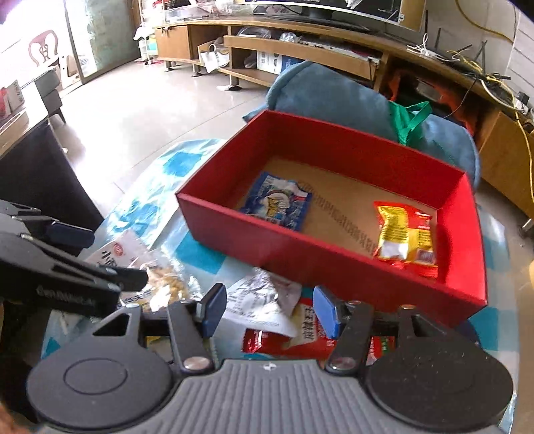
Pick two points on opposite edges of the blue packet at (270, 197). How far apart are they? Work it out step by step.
Physical size ≈ 6.9 cm
Edges: (250, 190), (307, 210)
Size in pixels = √((307 - 250)² + (210 - 190)²) = 60 px
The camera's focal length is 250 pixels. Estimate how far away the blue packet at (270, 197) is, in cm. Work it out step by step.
Depth = focal length × physical size / size in pixels = 250 × 6.9 / 60 = 28.8 cm
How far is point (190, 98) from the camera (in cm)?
107.3
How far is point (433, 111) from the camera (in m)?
0.624
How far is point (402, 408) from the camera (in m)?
0.036
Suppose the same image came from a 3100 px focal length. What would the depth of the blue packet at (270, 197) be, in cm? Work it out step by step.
Depth = focal length × physical size / size in pixels = 3100 × 6.9 / 60 = 356.5 cm
